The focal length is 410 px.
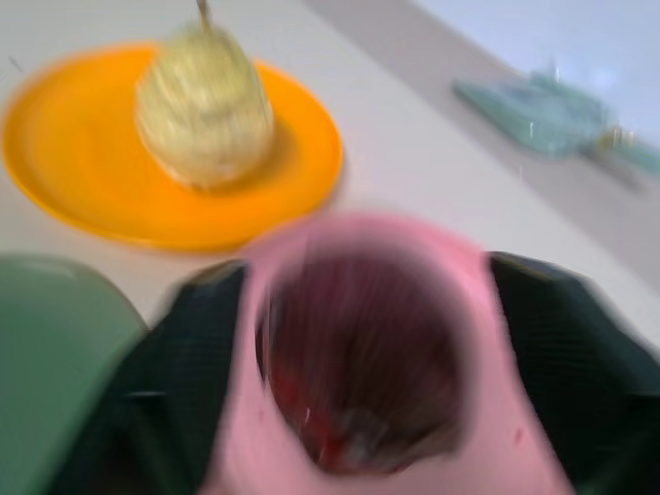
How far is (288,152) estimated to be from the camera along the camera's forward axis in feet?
0.96

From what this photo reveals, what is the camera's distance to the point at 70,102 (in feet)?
0.86

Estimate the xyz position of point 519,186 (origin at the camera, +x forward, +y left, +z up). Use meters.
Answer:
(0.347, -0.166, 0.052)

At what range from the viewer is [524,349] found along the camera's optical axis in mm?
81

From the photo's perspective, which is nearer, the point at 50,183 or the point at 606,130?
the point at 50,183

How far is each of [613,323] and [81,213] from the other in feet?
0.76

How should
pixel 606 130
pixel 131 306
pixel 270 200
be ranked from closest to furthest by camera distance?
pixel 131 306
pixel 270 200
pixel 606 130

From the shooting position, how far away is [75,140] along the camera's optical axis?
0.25 meters

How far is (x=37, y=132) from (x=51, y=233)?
0.240 ft

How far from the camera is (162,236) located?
8.56 inches

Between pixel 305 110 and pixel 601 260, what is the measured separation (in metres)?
0.25

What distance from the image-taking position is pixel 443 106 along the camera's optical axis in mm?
408

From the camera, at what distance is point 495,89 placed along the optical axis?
0.45 m

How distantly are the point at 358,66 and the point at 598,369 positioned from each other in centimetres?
40.9

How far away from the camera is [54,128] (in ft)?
0.81

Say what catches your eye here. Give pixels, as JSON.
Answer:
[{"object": "dark red ball", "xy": [361, 350]}]

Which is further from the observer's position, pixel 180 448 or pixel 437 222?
pixel 437 222

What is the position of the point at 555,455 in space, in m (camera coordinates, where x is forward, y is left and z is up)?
(0.071, -0.040, -0.037)
